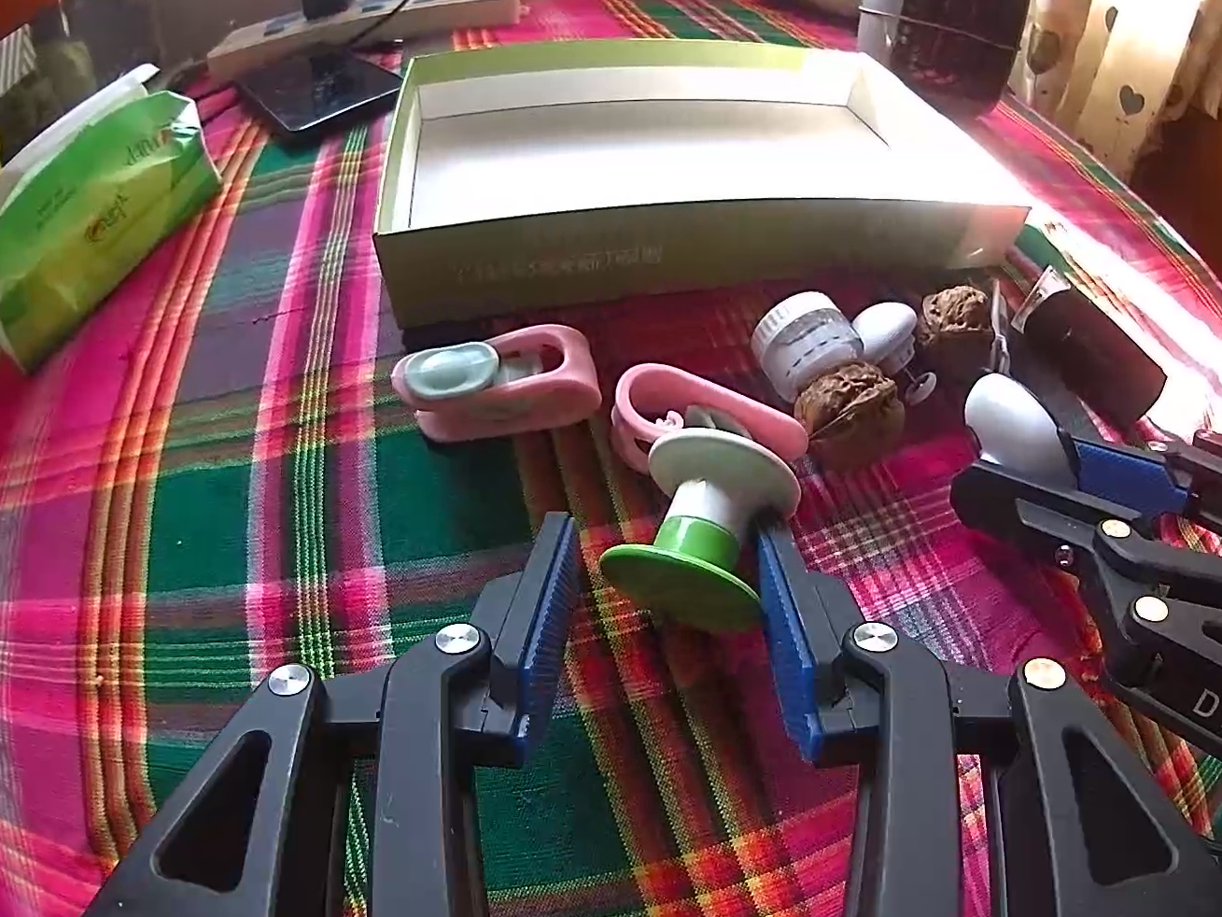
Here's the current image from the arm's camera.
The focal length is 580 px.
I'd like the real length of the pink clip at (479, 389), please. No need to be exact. Approximately 45 mm.
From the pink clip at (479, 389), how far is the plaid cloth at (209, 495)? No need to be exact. Roughly 87 mm.
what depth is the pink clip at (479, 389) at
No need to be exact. About 127 mm from the camera.
